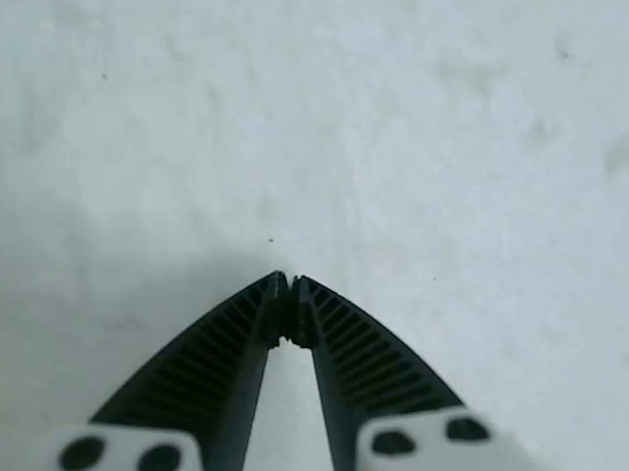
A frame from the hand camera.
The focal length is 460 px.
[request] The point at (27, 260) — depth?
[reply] 120 mm.
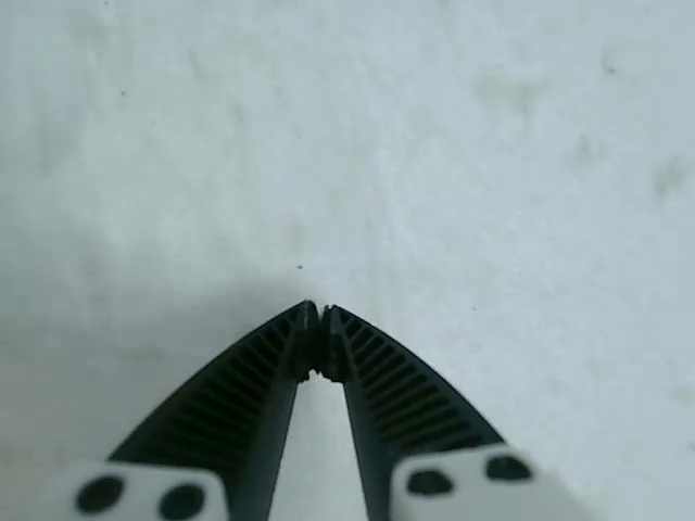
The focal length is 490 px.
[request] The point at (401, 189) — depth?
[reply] 137 mm.
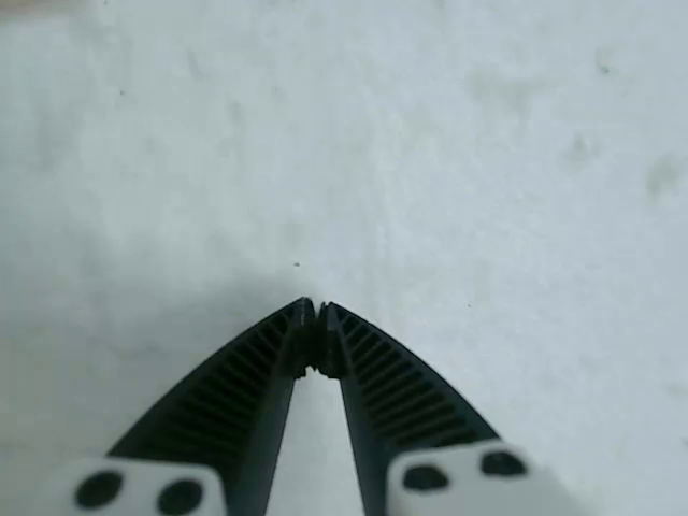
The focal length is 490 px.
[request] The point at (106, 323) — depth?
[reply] 123 mm.
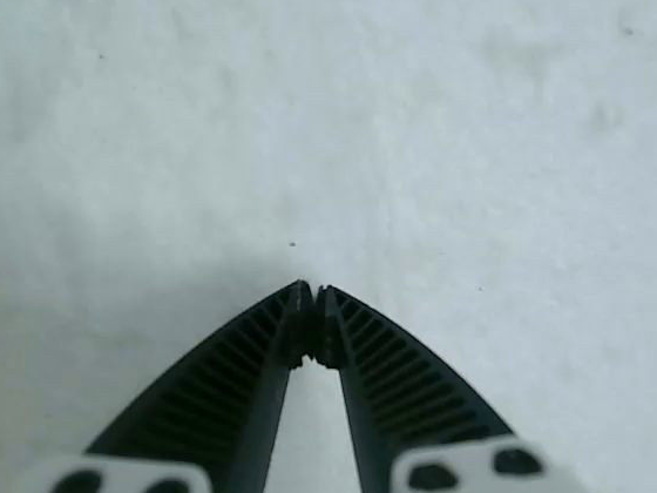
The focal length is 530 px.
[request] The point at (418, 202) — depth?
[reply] 137 mm.
